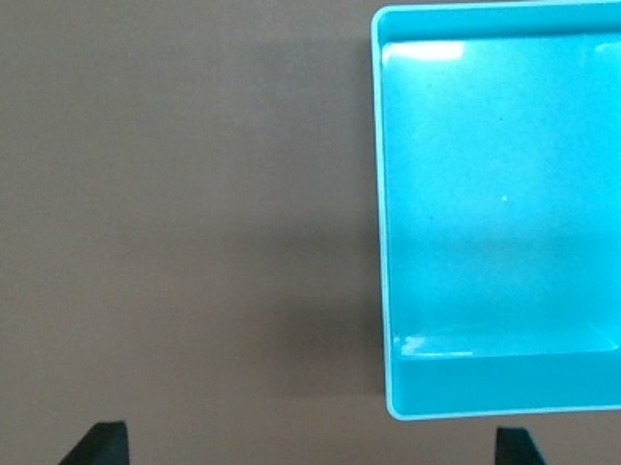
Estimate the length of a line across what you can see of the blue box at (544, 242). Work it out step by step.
True size ≈ 31.9 cm
Endpoints: (534, 1), (551, 411)
Size in pixels = √((551 − 534)² + (411 − 1)²) = 410 px
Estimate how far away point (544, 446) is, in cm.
60.6
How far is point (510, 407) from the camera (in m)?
0.50
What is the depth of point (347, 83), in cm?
55.6
